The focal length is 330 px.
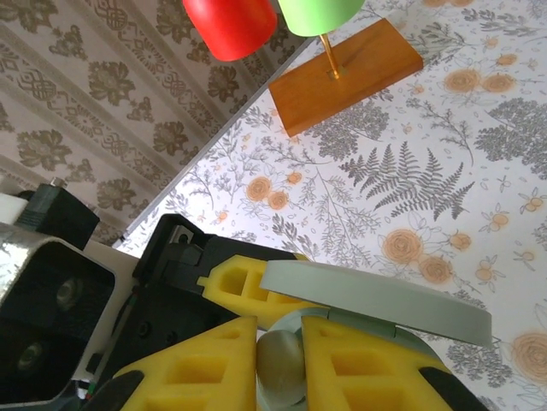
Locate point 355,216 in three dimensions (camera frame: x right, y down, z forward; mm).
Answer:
(97, 13, 406)

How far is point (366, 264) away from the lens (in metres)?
0.374

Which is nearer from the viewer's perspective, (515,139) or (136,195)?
(515,139)

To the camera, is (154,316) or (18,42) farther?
(18,42)

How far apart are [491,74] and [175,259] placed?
0.458 m

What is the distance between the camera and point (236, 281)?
0.127 meters

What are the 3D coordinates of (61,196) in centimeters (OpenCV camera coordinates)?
(-6.7, -0.3, 10.4)

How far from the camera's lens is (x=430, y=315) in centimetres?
7.0

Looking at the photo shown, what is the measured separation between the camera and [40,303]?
0.287 ft

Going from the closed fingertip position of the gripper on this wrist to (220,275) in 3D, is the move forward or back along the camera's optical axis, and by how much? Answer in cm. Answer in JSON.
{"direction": "forward", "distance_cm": 3.4}

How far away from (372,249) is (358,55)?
0.307m

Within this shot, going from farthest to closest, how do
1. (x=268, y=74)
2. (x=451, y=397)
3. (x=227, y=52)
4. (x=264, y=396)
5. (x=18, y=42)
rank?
1. (x=268, y=74)
2. (x=18, y=42)
3. (x=227, y=52)
4. (x=264, y=396)
5. (x=451, y=397)

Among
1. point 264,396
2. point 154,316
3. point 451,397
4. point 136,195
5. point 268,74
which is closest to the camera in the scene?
point 451,397

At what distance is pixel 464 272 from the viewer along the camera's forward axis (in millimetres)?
329

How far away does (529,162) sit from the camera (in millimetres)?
350

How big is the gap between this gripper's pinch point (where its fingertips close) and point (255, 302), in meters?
0.027

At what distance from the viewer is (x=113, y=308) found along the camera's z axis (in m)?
0.126

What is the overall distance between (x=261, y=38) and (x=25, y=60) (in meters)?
0.321

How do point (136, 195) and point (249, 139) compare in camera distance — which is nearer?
point (249, 139)

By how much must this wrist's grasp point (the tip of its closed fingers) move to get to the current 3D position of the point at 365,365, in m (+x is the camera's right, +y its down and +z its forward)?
(0.018, -0.001, -0.021)

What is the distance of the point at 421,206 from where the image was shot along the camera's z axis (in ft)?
1.238

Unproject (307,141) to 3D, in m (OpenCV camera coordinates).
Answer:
(0.046, -0.093, 0.492)

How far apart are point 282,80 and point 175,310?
48.0 centimetres

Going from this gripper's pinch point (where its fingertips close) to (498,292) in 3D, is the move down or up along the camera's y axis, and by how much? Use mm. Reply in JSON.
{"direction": "down", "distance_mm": 46}

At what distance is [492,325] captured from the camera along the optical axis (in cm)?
30.0

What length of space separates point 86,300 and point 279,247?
335mm

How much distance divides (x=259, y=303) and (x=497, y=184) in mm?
343
